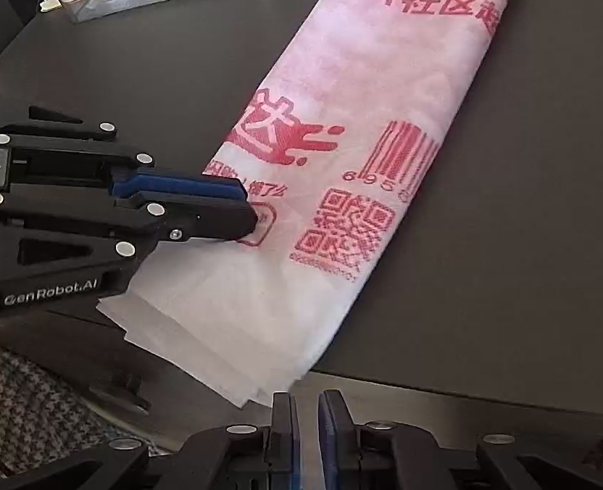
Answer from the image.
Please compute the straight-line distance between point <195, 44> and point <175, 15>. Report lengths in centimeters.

Best guess: 6.4 centimeters.

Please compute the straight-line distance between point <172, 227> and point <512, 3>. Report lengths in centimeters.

Best guess: 30.2 centimeters.

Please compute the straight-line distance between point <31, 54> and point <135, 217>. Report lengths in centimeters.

Best guess: 41.6 centimeters.

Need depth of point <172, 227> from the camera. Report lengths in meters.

0.228 meters, roughly.

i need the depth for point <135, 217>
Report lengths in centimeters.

It's about 21.5 centimeters away.

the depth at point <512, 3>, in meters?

Approximately 0.353 meters.

